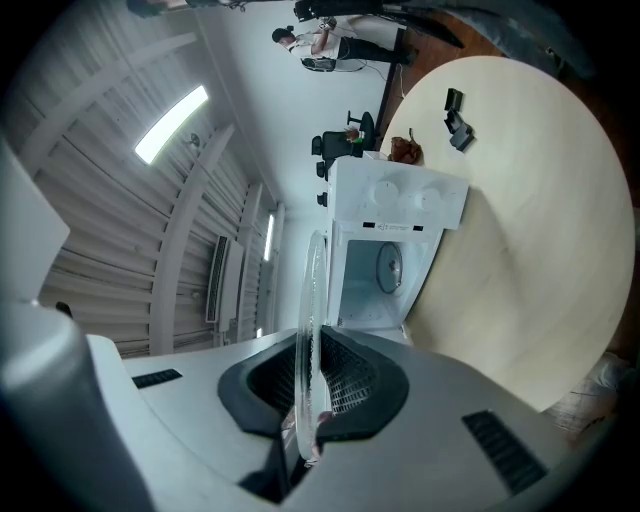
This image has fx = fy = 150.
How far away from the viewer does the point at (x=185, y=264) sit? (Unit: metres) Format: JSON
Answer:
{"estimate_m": 1.81}
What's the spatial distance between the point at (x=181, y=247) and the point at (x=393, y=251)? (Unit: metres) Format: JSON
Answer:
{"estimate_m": 2.13}
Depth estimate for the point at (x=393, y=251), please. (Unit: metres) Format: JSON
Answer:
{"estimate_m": 0.46}
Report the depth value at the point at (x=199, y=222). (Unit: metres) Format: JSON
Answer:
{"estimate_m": 2.05}
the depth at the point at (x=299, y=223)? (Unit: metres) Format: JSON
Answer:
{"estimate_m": 4.42}
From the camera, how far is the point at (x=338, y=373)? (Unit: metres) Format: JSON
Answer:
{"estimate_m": 0.08}
